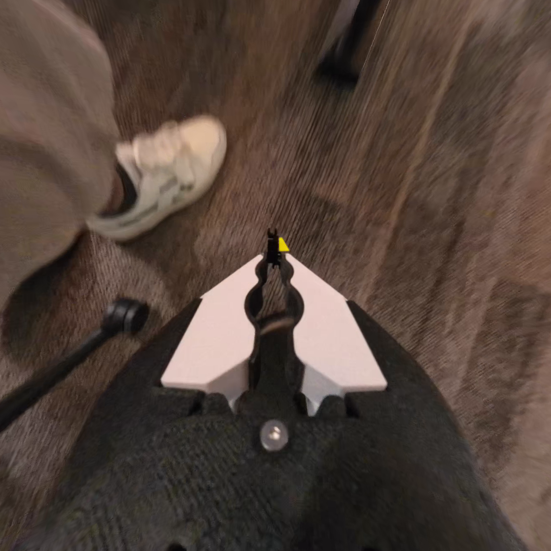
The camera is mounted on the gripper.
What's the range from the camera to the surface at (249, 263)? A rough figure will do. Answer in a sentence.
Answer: The camera is separated from the surface at (249, 263) by 0.12 metres.
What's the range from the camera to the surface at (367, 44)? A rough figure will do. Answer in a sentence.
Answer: The camera is separated from the surface at (367, 44) by 0.45 metres.
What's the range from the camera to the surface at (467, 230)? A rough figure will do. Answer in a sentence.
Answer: The camera is separated from the surface at (467, 230) by 0.50 metres.
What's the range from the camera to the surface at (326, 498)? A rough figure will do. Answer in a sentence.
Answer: The camera is separated from the surface at (326, 498) by 0.04 metres.
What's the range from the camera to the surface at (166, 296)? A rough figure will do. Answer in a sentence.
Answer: The camera is separated from the surface at (166, 296) by 0.44 metres.
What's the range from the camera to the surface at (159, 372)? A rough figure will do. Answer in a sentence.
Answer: The camera is separated from the surface at (159, 372) by 0.07 metres.
